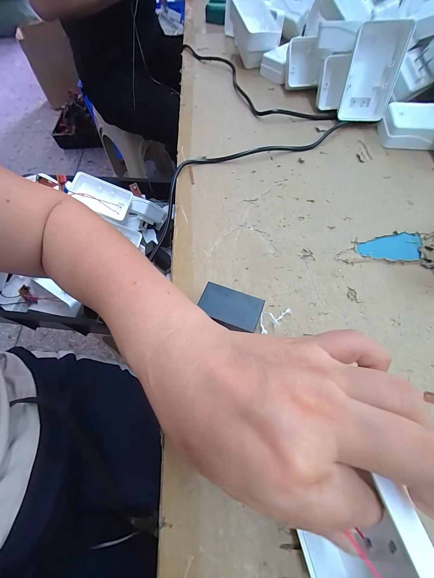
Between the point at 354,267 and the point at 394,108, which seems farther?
the point at 394,108

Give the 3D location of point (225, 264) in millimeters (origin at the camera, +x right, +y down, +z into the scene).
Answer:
(8, -23, 231)

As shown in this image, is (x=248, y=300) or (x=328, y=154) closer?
(x=248, y=300)

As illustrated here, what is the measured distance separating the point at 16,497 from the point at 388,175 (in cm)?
49.5

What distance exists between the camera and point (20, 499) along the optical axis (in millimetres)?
223

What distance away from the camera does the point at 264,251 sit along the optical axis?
235 millimetres

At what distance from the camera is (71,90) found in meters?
1.637

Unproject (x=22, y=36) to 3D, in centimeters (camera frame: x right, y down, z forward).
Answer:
(-130.3, -169.2, 165.4)

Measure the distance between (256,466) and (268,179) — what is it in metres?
0.276

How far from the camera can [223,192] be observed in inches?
10.96

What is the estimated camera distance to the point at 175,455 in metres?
0.159

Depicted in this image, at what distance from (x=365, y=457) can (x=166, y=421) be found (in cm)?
7.9

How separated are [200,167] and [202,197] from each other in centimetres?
5.1

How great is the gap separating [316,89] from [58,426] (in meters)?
0.550

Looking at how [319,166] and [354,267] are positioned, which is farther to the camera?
[319,166]

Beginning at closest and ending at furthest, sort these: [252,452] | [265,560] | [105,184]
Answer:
[252,452]
[265,560]
[105,184]

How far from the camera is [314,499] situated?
8.4cm

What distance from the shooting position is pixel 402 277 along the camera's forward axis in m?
0.217

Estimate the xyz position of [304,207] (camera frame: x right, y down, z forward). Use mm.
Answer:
(93, -86, 262)

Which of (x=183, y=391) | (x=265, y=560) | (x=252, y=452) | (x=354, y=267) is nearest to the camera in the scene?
(x=252, y=452)

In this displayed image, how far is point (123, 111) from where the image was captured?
812 mm

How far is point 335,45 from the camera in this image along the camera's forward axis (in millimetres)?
315

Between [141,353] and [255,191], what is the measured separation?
22.0 centimetres
